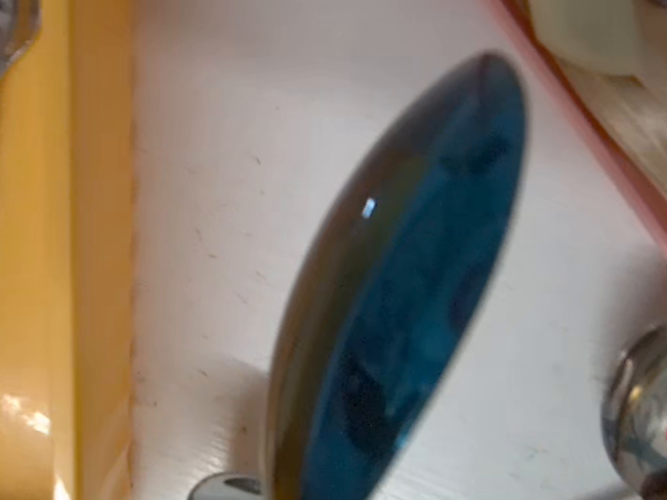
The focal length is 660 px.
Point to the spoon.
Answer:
(396, 308)

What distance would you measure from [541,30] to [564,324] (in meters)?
0.075

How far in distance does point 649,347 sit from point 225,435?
0.123 m

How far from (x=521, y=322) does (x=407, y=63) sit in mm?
75

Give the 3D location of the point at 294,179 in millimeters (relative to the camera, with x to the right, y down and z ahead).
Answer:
(-12, -19, 187)

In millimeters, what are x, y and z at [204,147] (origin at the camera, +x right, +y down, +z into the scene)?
(-38, -27, 187)

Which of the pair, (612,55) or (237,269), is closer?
(612,55)

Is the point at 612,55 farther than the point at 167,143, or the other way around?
the point at 167,143

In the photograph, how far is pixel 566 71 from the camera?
0.575 feet

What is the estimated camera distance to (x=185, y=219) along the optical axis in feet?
0.627

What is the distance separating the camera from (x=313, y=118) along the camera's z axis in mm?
184

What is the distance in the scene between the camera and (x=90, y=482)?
14.6 centimetres

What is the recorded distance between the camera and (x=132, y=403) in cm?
20.1

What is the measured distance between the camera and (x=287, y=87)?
0.602 ft

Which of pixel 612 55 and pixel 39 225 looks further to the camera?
pixel 39 225

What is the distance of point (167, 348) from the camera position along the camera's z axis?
0.198 meters

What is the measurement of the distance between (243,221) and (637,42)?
110 millimetres

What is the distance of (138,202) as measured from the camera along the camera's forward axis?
0.191 meters
